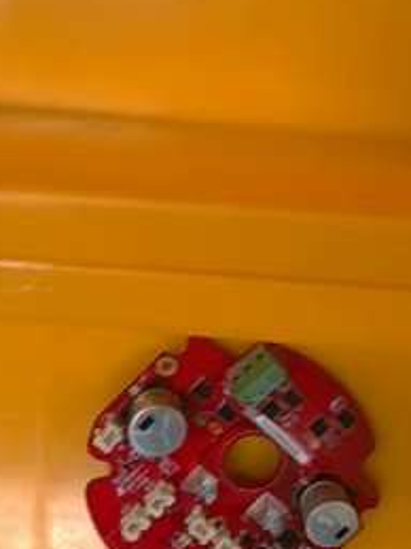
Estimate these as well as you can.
How much depth separates point (259, 5) from point (278, 414)? (in cm) Roughly 3.6 centimeters
Which one is more in the foreground, point (102, 497) or point (198, 202)? Point (198, 202)
Distance from camera: which is greater, point (295, 541) or point (234, 75)? Point (295, 541)
